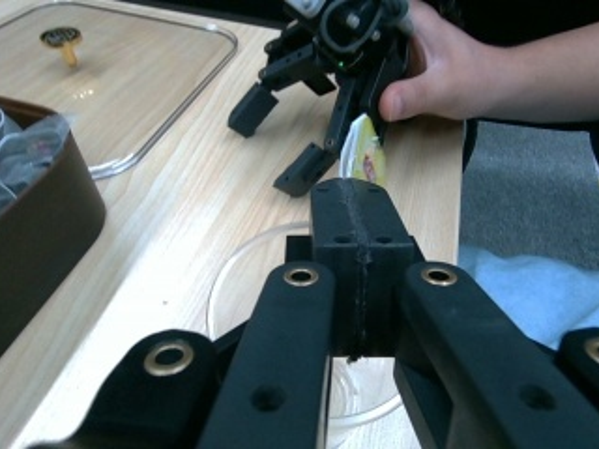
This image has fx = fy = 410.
How far off is point [553, 199] from whoever took this picture? Answer in a sentence.
Answer: I'd say 1112 mm.
How far off is point [120, 354] from whoever took this picture? Answer in a sentence.
Answer: I'd say 214 mm.
How far off is point [43, 130] from whoever took this picture? Answer in a sentence.
Answer: I'd say 229 mm.
How far off is point [425, 118] from whoever took this picture? Answer in a sentence.
Answer: I'd say 362 mm.
How far off is point [249, 311] from whoever took this picture? Answer in a sentence.
Answer: I'd say 232 mm.
How far off is point [377, 246] from whoever took this picture? Answer in a sentence.
Answer: I'd say 89 mm.
Kindly provide the distance between point [229, 122] and point [249, 311]. Tell me briefly.
Answer: Just about 156 mm.
How far back from the lens is point [229, 122]? Tell me briefly.
Answer: About 317 mm.
